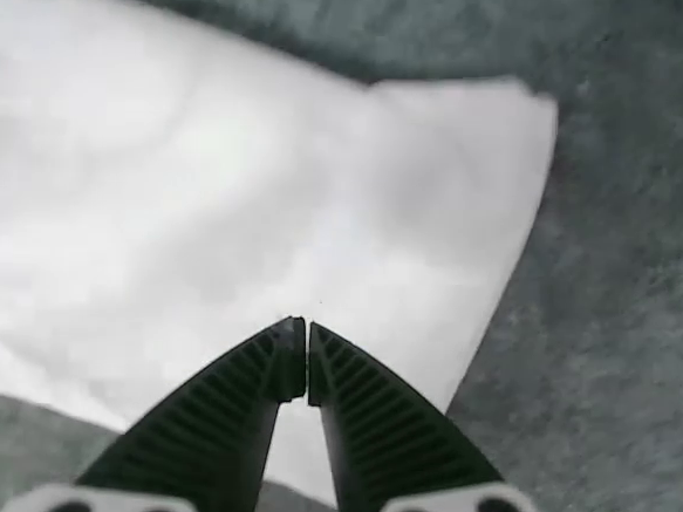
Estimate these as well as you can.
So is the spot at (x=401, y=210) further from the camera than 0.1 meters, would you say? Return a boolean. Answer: true
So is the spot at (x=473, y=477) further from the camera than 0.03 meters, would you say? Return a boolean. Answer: true
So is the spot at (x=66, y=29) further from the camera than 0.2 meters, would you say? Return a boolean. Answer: false
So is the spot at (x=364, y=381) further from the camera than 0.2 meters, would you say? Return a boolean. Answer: false
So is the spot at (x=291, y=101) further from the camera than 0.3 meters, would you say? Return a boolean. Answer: false
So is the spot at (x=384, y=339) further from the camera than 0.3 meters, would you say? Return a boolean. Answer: false
